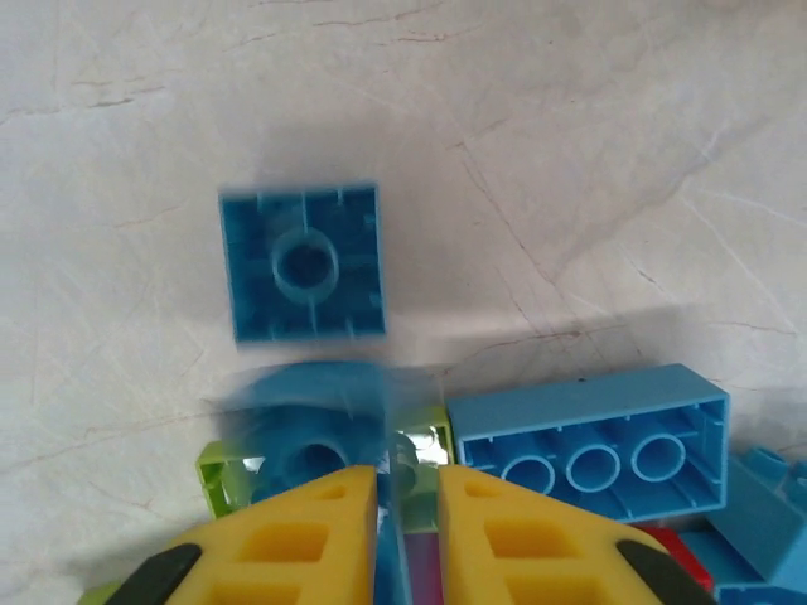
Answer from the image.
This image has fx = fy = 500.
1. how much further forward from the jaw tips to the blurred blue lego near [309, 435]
27 millimetres
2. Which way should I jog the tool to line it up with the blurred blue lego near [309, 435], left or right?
left
